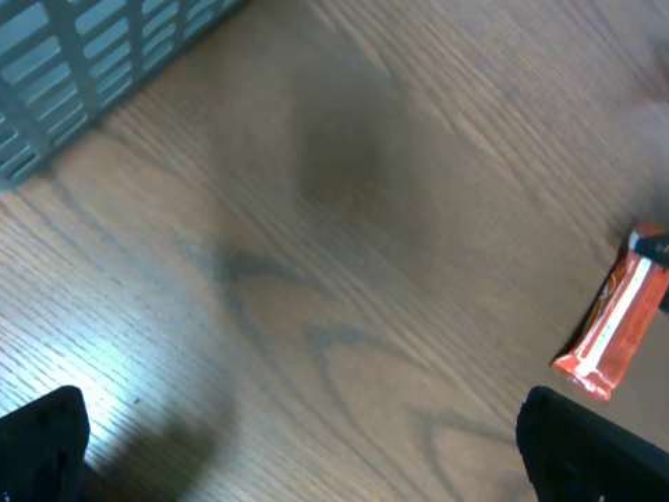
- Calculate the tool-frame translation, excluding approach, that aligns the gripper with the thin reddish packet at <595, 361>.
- 0.252 m right, 0.181 m down.
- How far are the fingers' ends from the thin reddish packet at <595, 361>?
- 0.388 m.
